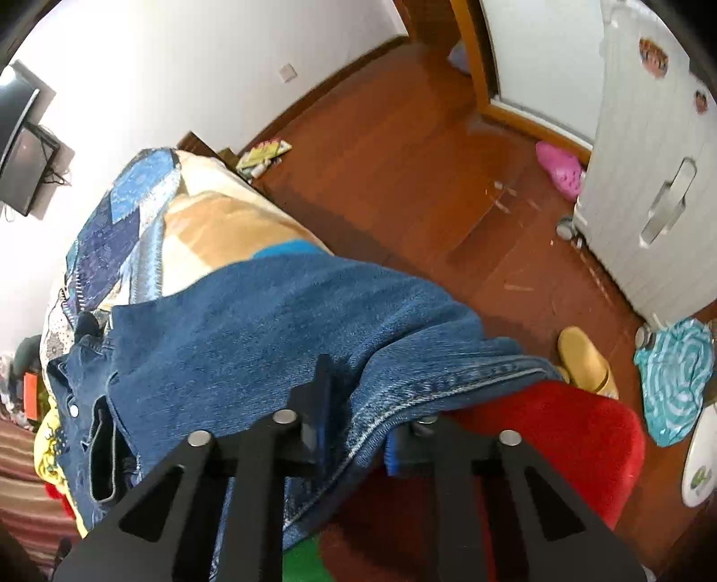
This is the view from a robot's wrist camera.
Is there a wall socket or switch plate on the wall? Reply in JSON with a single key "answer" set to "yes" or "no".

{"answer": "yes"}

What's the depth to pixel x=322, y=122?

Pixel x=322, y=122 sits about 1185 mm away.

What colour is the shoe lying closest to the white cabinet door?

Bright pink

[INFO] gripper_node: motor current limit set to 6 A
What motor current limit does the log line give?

The motor current limit is 6 A.

Please tell me the depth of the pink clog located at x=560, y=170 as seen from the camera.

556 mm from the camera.

does the camera sit more than 1000 mm from pixel x=566, y=330
Reply YES or NO.

NO.

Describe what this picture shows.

A black gripper is at a piece of blue denim clothing in a room with a reddish-brown floor, a patchwork cover, some footwear and a white cabinet.

depth from camera for pixel x=373, y=99

Roughly 1093 mm.

